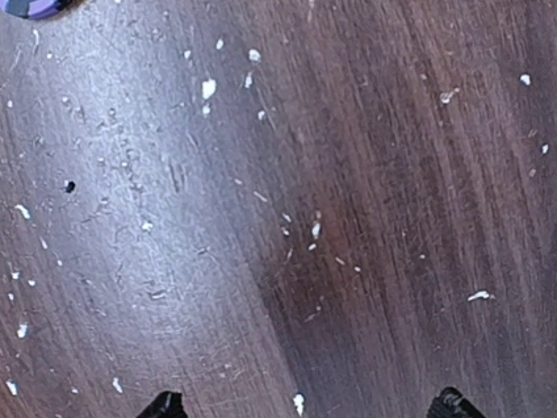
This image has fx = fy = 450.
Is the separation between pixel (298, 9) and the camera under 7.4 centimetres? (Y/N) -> N.
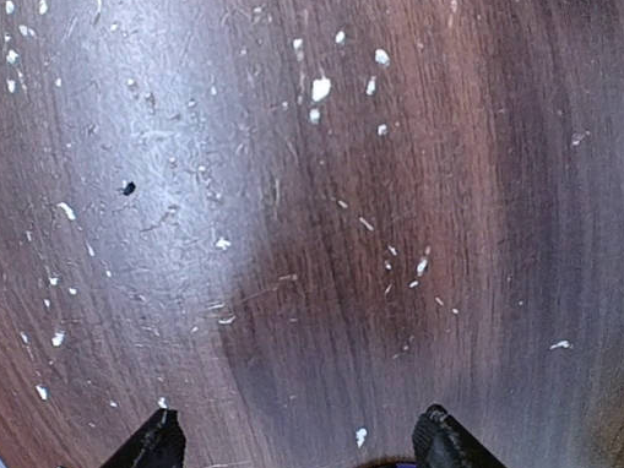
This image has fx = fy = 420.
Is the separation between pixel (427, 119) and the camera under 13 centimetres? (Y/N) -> Y.
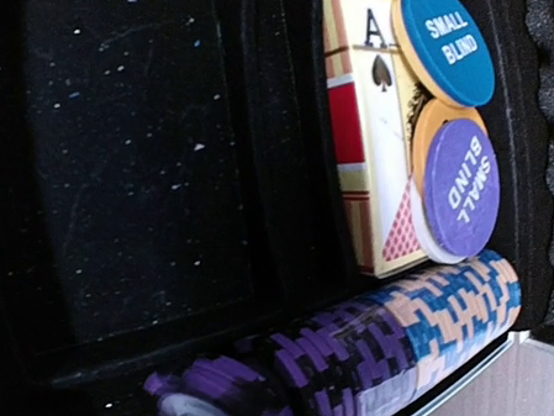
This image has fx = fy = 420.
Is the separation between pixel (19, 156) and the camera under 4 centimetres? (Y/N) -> N.
